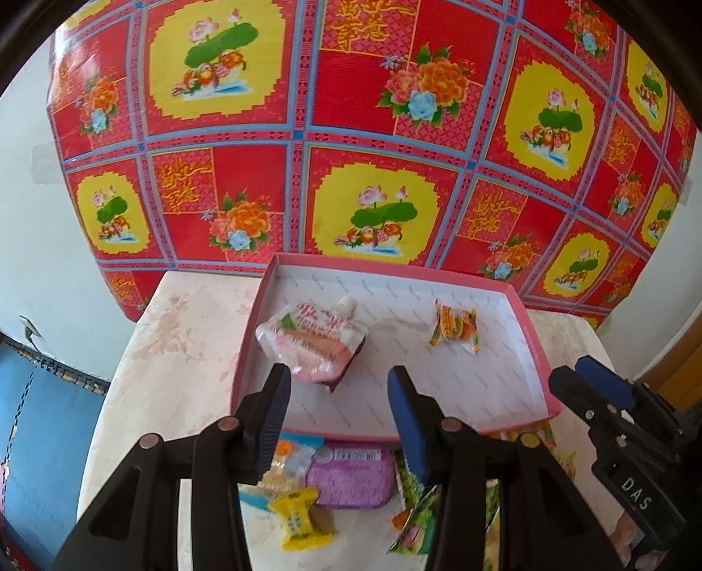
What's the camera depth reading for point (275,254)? 26.7 cm, roughly.
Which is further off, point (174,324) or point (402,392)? Point (174,324) is deeper.
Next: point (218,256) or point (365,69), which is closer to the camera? I'd say point (365,69).
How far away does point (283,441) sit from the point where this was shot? 14.9 cm, roughly.
